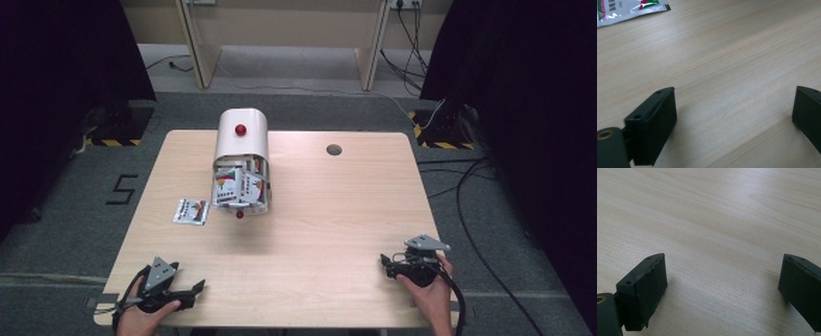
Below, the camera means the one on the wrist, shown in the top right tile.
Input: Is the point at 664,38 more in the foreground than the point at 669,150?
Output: No.
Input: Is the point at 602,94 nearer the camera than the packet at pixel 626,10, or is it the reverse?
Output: The point at 602,94.
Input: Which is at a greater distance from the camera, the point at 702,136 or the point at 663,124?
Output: The point at 702,136.
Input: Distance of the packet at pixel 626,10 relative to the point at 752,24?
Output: Approx. 136 millimeters.
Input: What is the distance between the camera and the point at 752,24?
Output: Approx. 152 millimeters.
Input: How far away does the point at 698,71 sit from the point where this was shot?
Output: Approx. 125 millimeters.
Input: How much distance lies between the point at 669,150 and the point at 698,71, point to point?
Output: Approx. 61 millimeters.
